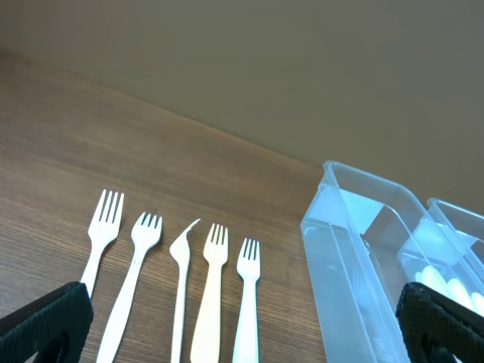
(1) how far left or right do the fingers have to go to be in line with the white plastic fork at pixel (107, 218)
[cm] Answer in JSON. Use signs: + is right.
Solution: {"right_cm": -14}
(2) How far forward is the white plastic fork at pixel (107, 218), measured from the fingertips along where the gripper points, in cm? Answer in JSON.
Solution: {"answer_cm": 21}
